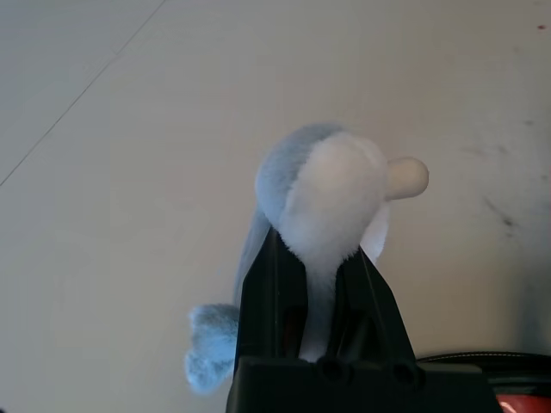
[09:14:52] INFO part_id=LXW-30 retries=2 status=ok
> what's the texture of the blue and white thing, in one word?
fuzzy
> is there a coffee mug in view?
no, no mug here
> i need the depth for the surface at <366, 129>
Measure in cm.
Approx. 22 cm
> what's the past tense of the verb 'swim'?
swam
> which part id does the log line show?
LXW-30
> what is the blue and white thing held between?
the black gripper jaws
